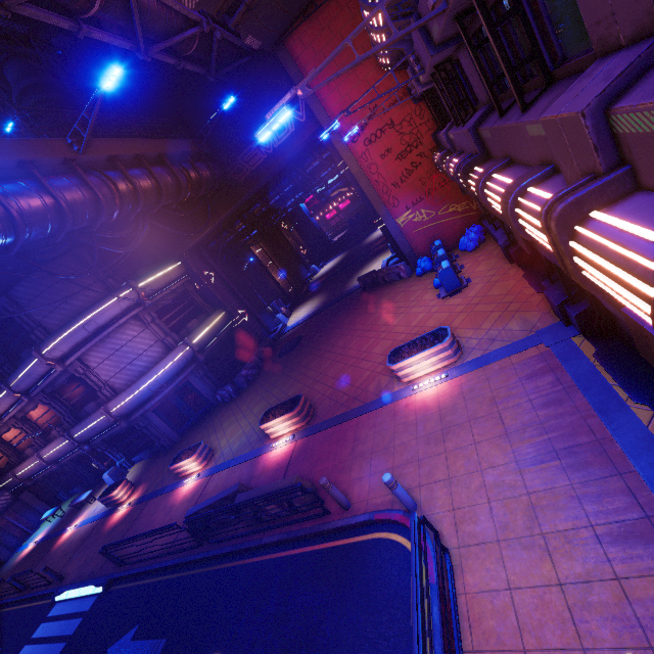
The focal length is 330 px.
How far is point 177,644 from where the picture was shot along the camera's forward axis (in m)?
8.38

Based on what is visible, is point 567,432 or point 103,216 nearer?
point 567,432

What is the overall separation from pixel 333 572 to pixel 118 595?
9.95 metres

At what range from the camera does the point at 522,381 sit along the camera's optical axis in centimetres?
788

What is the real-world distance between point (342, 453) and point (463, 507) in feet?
13.8

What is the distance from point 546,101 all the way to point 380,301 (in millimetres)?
14484

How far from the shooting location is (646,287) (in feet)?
6.38

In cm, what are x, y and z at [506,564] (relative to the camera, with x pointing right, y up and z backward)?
(287, -381, -524)

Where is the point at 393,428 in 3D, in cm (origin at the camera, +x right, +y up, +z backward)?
(192, -292, -940)

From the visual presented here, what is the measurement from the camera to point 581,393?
22.0 ft

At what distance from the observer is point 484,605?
5.00 metres

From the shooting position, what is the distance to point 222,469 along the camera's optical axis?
1407cm

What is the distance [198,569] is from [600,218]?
507 inches

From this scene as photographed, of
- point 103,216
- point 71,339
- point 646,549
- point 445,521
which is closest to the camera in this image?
point 646,549

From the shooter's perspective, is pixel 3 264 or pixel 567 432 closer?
pixel 567 432

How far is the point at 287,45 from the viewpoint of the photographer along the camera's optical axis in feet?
48.3

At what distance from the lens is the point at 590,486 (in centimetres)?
536

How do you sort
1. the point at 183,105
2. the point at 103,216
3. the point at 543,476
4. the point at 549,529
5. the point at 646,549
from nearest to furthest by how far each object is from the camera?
the point at 646,549 < the point at 549,529 < the point at 543,476 < the point at 103,216 < the point at 183,105

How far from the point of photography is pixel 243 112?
59.7 ft

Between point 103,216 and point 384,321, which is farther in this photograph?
point 384,321

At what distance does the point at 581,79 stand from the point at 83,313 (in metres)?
21.4

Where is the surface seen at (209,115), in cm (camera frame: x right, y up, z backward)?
(-669, 1207, -1870)

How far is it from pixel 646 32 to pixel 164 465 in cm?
2303
